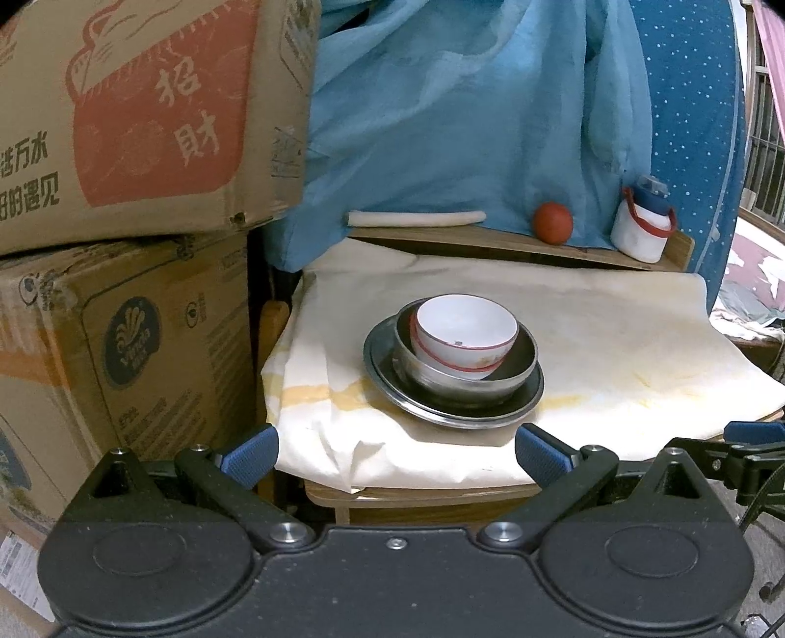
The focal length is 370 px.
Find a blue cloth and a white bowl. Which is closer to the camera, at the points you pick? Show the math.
Blue cloth: at (497, 107), depth ≈ 46.3 cm
White bowl: at (464, 331), depth ≈ 29.3 cm
Compare the depths: 29.3 < 46.3
Closer to the camera: white bowl
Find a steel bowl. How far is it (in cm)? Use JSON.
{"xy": [478, 393], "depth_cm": 27.1}
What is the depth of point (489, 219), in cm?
55.9
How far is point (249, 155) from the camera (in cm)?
14.1
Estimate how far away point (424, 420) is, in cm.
28.8
